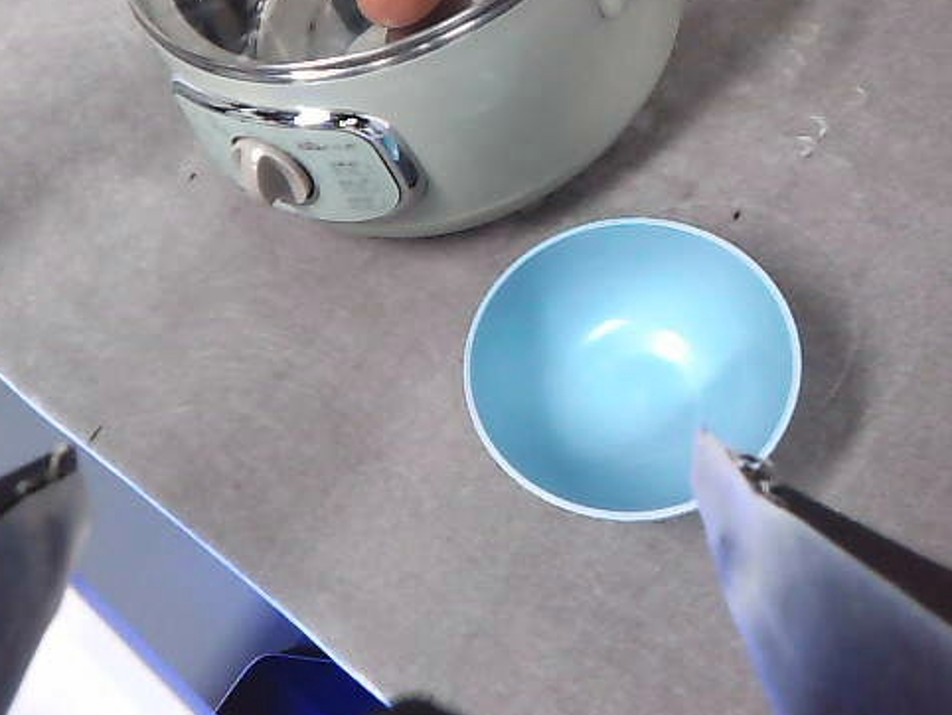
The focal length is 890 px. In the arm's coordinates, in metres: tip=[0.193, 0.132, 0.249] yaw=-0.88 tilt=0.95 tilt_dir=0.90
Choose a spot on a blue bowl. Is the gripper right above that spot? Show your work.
Blue bowl: pixel (627, 336)
Where the gripper would land: (572, 701)
Offset right in the picture ≈ 0.039 m
Offset up in the picture ≈ 0.138 m
Picture right, in the arm's axes = (cos(yaw), sin(yaw)) = (cos(-0.88), sin(-0.88)) = (0.637, -0.771)
Picture up, in the arm's axes = (-sin(yaw), cos(yaw)) = (0.771, 0.637)
Move = offset right × picture right + offset up × picture up = 0.039 × (0.637, -0.771) + 0.138 × (0.771, 0.637) = (0.131, 0.058) m
New position = tip + move = (0.193, 0.132) + (0.131, 0.058) = (0.324, 0.190) m
Length of the move = √(0.131² + 0.058²) = 0.143 m
Lined up (within 0.02 m)? 0.143 ≥ 0.02, so no
